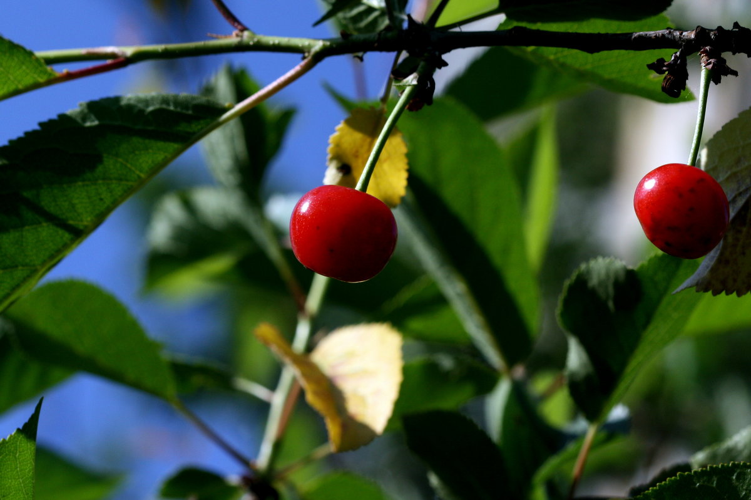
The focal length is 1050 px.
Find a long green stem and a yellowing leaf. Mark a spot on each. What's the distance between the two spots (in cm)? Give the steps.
Long green stem: at (288, 375), depth ≈ 24.6 cm
Yellowing leaf: at (346, 380), depth ≈ 20.6 cm
Difference in the image plane ≈ 1.5 cm
Depth difference = 24.6 − 20.6 = 4.0 cm
Distance = √(difference in the image plane² + depth difference²) = √(1.5² + 4.0²) = 4.3 cm
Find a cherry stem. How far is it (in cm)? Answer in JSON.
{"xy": [384, 136], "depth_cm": 15.7}
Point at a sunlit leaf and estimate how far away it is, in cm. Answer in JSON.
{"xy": [89, 336], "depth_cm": 22.6}
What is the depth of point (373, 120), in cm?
17.7
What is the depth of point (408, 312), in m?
0.247
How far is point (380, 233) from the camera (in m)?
0.158
